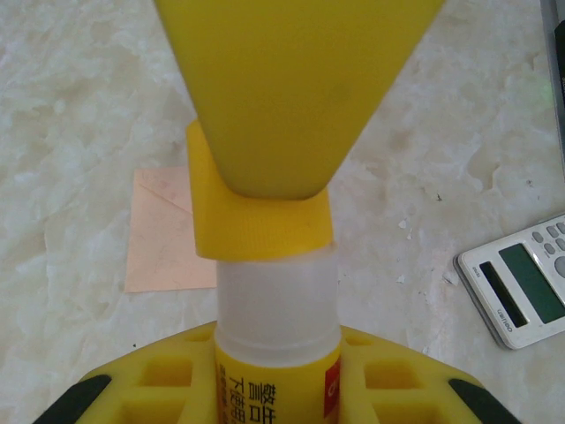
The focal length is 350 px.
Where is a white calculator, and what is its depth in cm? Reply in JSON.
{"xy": [522, 283], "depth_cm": 26.3}
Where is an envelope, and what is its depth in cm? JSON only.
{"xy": [163, 234], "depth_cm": 29.4}
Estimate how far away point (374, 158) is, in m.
0.321
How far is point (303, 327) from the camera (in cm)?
6.0
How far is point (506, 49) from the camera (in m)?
0.370
